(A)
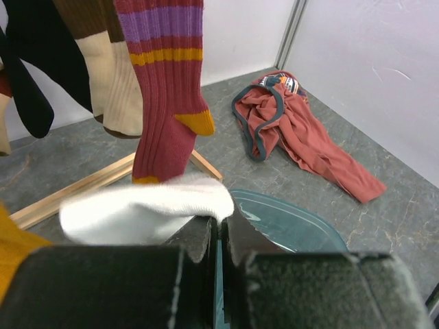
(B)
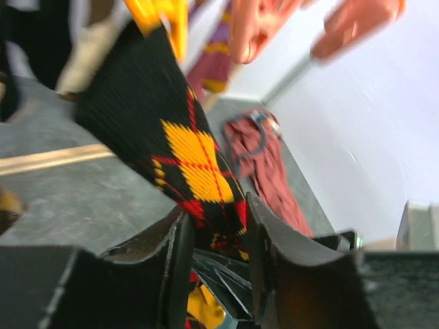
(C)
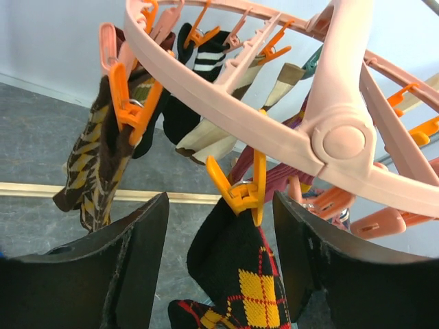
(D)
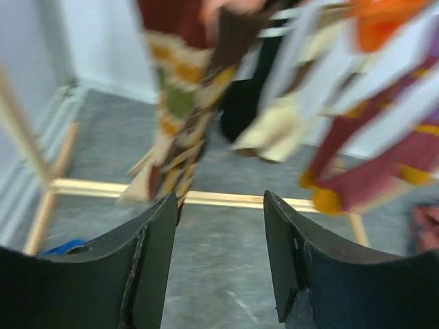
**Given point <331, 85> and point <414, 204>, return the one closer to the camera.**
Between point <414, 204> and point <331, 85>, the nearer to the camera turns out to be point <331, 85>.

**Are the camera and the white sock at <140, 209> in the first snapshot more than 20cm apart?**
No.

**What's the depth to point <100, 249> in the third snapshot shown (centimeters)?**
The depth at point <100, 249> in the third snapshot shown is 7.5cm.

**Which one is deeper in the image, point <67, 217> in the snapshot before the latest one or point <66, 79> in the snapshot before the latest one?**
Depth comparison of point <66, 79> in the snapshot before the latest one and point <67, 217> in the snapshot before the latest one: the farther is point <66, 79> in the snapshot before the latest one.

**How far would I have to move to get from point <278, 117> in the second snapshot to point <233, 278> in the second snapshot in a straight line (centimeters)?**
The 3D distance between point <278, 117> in the second snapshot and point <233, 278> in the second snapshot comes to 95.2cm.

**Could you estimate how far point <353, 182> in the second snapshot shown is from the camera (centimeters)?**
The distance between the camera and point <353, 182> in the second snapshot shown comes out to 87.4cm.

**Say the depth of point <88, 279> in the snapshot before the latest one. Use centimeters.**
Relative to the camera, point <88, 279> in the snapshot before the latest one sits at a depth of 6.1cm.

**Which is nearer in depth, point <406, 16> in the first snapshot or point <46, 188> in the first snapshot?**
In the comparison between point <406, 16> in the first snapshot and point <46, 188> in the first snapshot, the closer to the camera is point <46, 188> in the first snapshot.

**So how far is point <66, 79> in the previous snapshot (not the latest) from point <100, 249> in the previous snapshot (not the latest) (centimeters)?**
Point <66, 79> in the previous snapshot (not the latest) and point <100, 249> in the previous snapshot (not the latest) sit about 65.0cm from each other.

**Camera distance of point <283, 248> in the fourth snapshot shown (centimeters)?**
Relative to the camera, point <283, 248> in the fourth snapshot shown sits at a depth of 10.1cm.

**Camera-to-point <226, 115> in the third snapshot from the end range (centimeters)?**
Looking through the camera, point <226, 115> in the third snapshot from the end is about 88.5cm away.

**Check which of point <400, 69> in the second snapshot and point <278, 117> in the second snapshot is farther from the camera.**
When point <400, 69> in the second snapshot and point <278, 117> in the second snapshot are compared by camera distance, the farther is point <278, 117> in the second snapshot.

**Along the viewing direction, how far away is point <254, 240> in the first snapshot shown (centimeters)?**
Point <254, 240> in the first snapshot shown sits 8.3cm from the camera.

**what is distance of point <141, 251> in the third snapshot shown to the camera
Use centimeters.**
From the look of it, point <141, 251> in the third snapshot shown is 9.9cm from the camera.

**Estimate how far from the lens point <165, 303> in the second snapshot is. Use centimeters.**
The distance between the lens and point <165, 303> in the second snapshot is 7.0cm.

